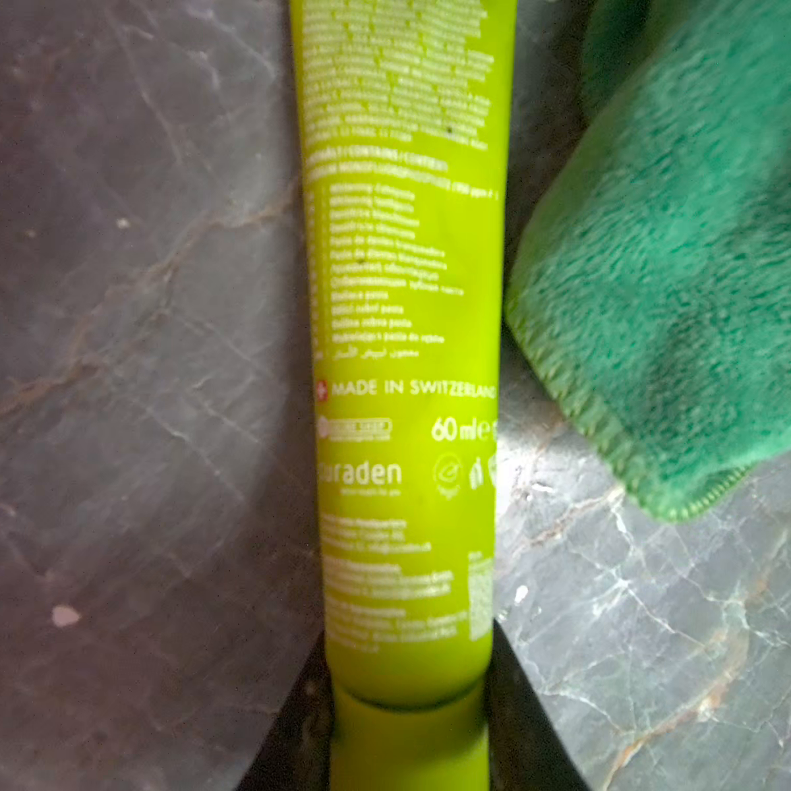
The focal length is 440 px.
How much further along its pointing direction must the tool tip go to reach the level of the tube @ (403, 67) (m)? 0.030 m
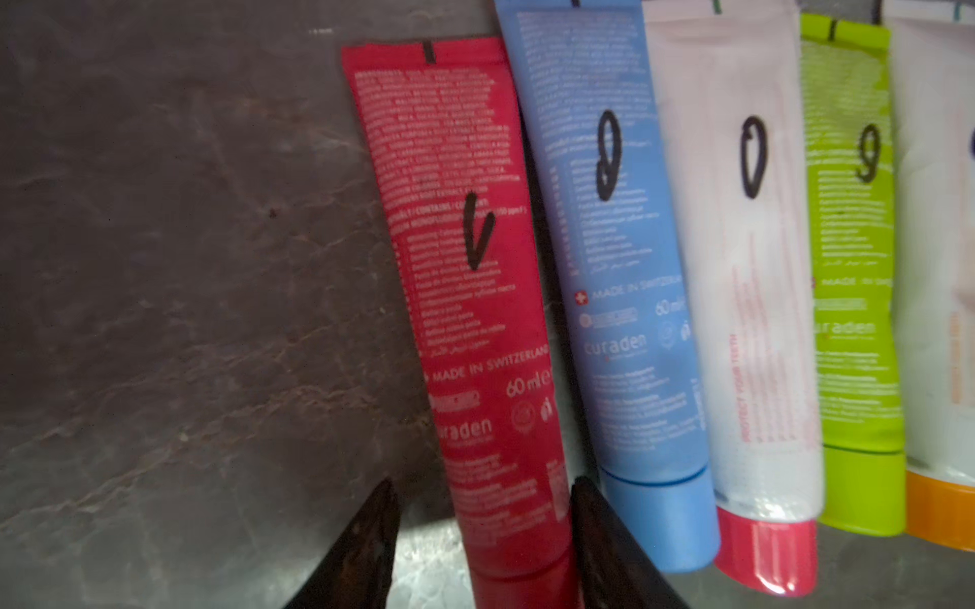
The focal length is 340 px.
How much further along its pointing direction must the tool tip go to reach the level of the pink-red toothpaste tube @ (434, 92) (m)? 0.041 m
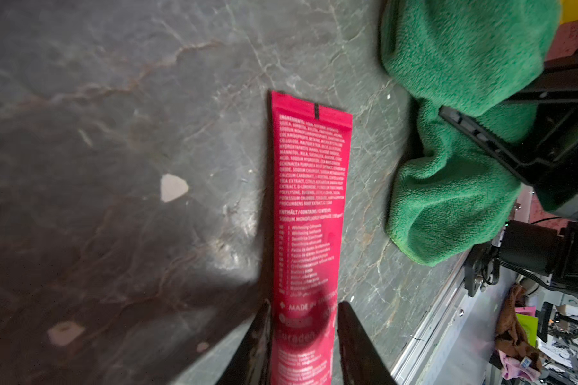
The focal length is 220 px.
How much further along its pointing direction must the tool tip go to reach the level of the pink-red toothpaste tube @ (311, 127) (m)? 0.033 m
